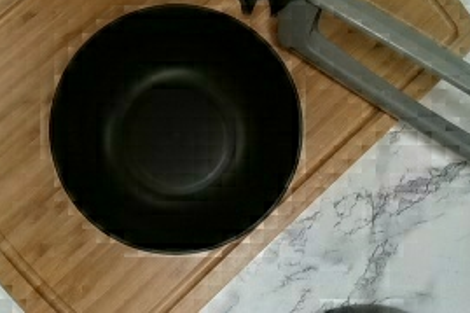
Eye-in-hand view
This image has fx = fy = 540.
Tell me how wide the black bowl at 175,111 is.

The black bowl at 175,111: about 16.6 centimetres.

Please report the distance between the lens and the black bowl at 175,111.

It's roughly 42.2 centimetres from the lens.

